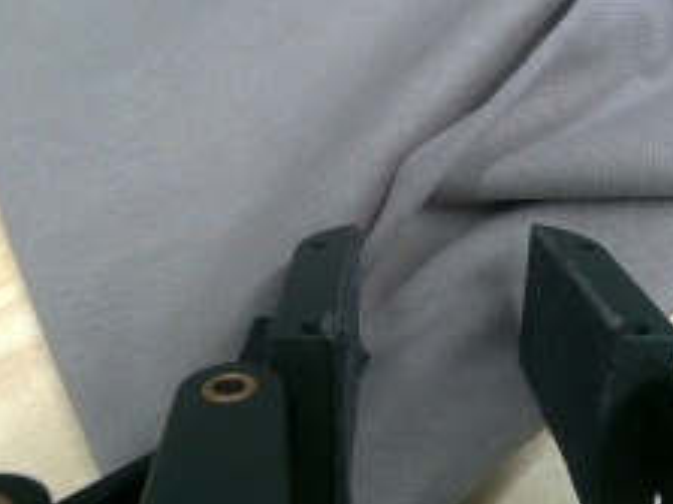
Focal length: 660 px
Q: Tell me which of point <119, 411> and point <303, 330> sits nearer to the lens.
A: point <303, 330>
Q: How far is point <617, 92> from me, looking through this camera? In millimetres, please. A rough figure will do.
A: 109 mm
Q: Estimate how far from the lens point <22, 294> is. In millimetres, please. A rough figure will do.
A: 120 mm
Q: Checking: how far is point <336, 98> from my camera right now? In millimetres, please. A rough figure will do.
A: 121 mm
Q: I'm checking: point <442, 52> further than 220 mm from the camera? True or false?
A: false
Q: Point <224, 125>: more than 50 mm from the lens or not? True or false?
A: true
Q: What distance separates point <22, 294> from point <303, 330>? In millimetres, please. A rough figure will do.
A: 70 mm
